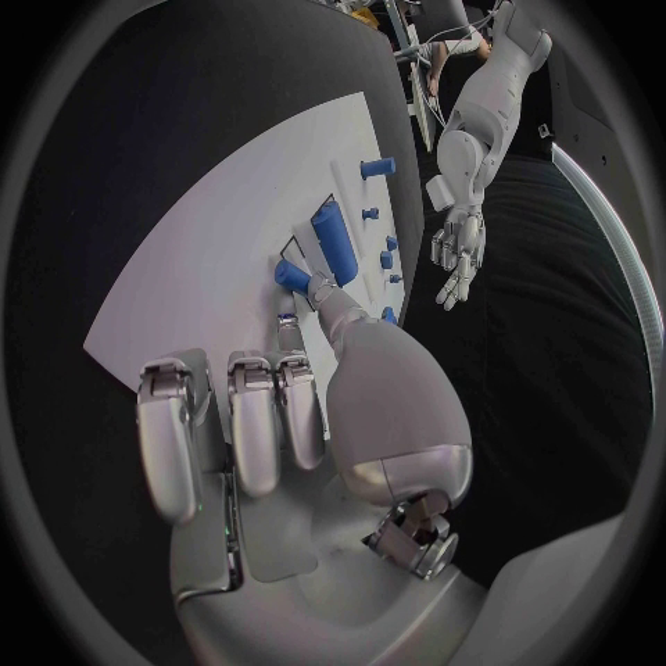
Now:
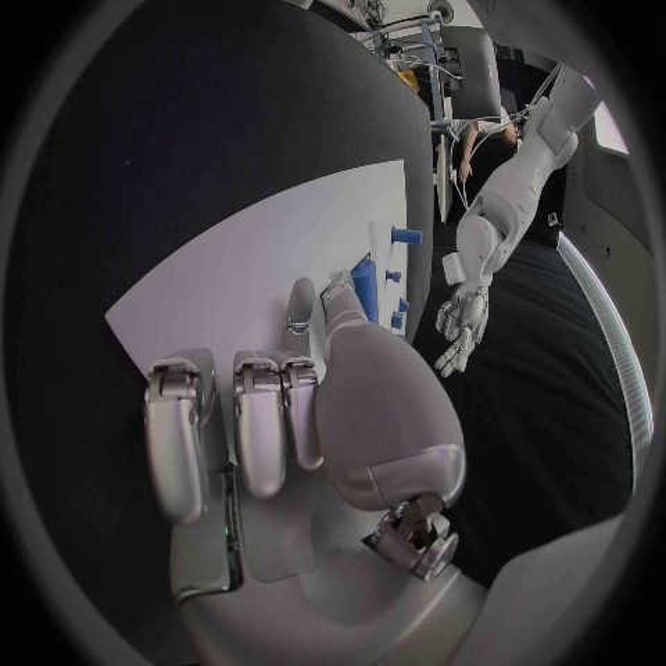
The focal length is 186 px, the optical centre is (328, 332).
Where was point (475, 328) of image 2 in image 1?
[472, 251]
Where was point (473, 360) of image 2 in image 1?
[478, 287]
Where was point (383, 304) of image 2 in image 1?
[366, 246]
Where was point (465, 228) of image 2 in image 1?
[445, 146]
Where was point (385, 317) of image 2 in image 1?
[371, 259]
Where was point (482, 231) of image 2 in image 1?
[463, 145]
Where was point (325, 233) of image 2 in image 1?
[277, 189]
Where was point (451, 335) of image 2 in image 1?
[449, 264]
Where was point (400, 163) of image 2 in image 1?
[359, 95]
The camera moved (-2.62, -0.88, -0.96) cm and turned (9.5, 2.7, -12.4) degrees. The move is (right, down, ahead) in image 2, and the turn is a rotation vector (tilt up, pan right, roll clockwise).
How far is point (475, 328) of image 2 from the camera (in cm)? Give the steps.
Match in image 1: (472, 251)
Lens distortion: too large to triangulate
Depth ≈ 31.9 cm
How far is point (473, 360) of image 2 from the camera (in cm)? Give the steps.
Match in image 1: (478, 287)
Lens distortion: too large to triangulate
Depth ≈ 82.7 cm
